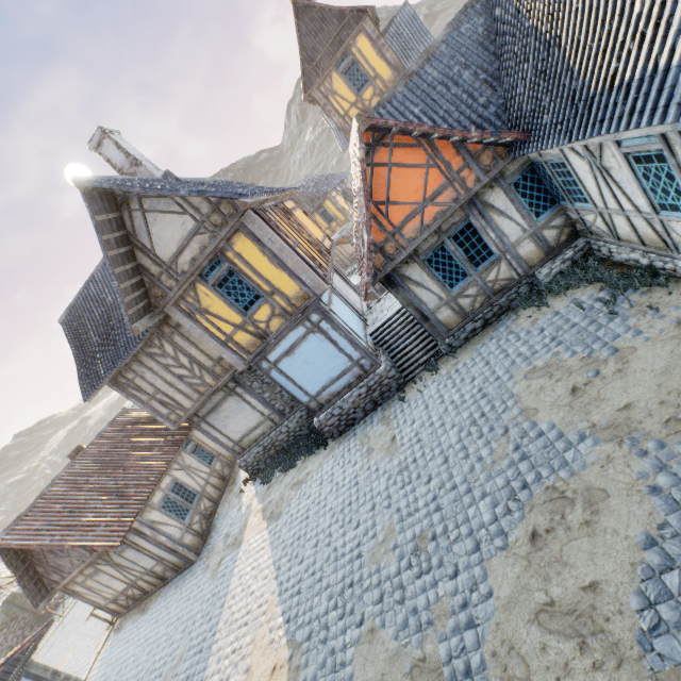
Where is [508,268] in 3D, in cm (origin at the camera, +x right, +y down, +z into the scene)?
(463, -198, 940)

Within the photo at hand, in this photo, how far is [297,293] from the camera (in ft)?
33.0

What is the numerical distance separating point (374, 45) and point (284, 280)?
14557mm

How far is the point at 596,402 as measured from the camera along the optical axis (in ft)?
19.9

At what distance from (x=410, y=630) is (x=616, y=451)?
446cm

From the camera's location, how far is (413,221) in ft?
27.6

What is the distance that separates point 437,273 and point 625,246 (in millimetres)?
4082

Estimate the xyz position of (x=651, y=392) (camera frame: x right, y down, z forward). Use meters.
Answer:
(5.05, 0.84, 5.52)

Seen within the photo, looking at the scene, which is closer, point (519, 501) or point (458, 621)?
point (458, 621)

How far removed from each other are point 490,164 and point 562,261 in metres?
3.21

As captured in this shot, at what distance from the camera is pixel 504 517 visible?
5863 millimetres

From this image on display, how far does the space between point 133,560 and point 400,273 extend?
14906mm

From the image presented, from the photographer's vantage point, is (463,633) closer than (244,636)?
Yes

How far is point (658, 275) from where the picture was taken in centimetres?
681

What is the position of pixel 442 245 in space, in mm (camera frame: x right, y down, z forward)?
(2735, -2563, 9164)

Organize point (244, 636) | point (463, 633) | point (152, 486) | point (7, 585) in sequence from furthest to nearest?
point (7, 585), point (152, 486), point (244, 636), point (463, 633)

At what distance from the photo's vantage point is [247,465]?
14.7 metres

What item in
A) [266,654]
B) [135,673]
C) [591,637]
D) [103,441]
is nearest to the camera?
[591,637]

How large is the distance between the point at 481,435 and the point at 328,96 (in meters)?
18.5

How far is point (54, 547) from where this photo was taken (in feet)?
38.3

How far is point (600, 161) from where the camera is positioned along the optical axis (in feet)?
20.3

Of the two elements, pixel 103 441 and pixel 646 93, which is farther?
pixel 103 441

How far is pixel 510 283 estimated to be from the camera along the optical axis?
9570mm
